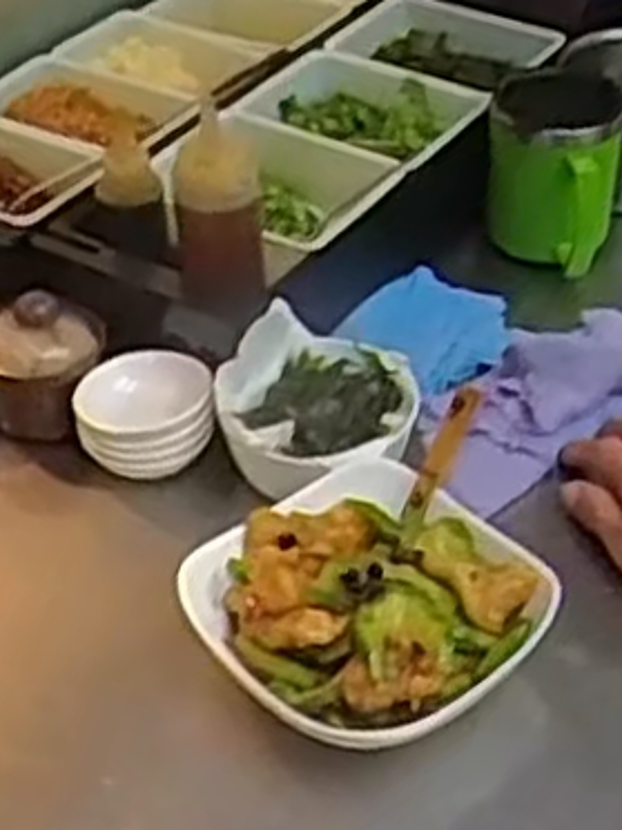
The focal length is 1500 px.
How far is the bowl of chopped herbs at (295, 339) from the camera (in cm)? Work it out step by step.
Endpoints: (213, 397), (420, 397)
Real size ≈ 11.2 cm
Size in the image = 420 - 213 = 207 px
Depth = focal length · real size / size in the image = 1500 · 11.2 / 207 = 81.2 cm
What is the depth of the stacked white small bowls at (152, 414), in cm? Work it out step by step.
Endpoints: (72, 414), (214, 414)
Real size ≈ 7.8 cm
Size in the image = 214 - 72 = 142 px
Depth = focal length · real size / size in the image = 1500 · 7.8 / 142 = 82.4 cm
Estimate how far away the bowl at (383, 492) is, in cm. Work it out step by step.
Endpoints: (258, 704), (473, 513)
Real size ≈ 13.6 cm
Size in the image = √((473 - 258)² + (704 - 513)²) = 288 px
Depth = focal length · real size / size in the image = 1500 · 13.6 / 288 = 70.8 cm
